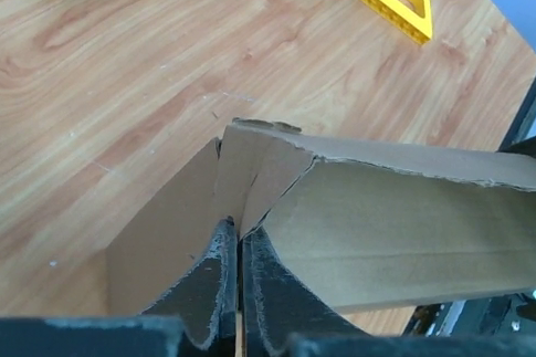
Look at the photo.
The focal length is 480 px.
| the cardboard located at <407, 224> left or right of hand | right |
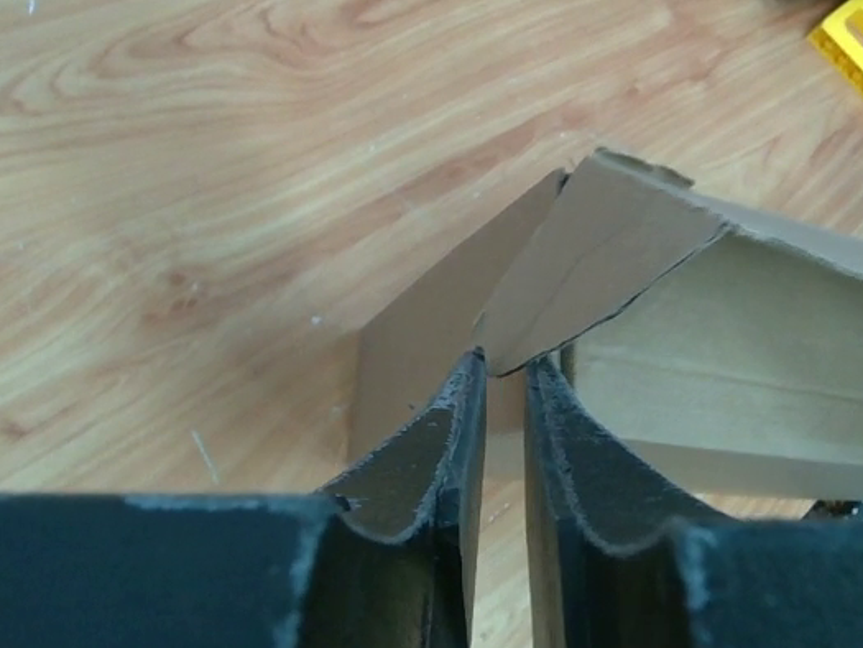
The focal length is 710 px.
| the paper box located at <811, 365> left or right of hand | right |
